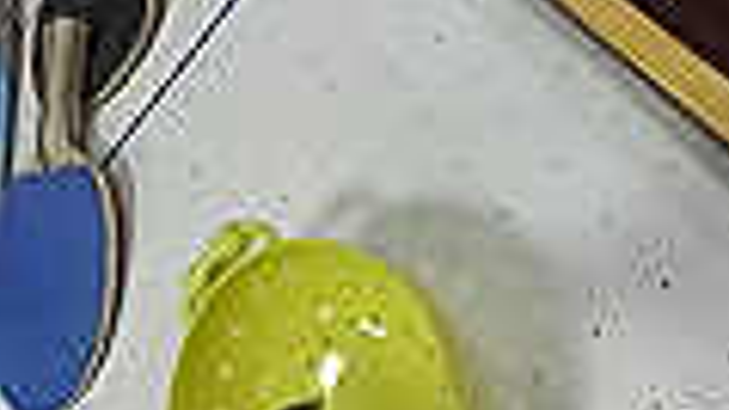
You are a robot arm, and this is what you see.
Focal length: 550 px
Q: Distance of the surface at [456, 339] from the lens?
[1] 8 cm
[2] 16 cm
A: [2]
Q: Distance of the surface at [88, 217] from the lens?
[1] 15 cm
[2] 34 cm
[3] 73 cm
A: [2]
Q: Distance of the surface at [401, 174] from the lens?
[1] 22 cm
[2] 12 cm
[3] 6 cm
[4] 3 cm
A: [1]
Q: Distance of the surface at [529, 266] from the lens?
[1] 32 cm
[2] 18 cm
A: [2]
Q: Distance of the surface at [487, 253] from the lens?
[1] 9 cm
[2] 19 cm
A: [2]
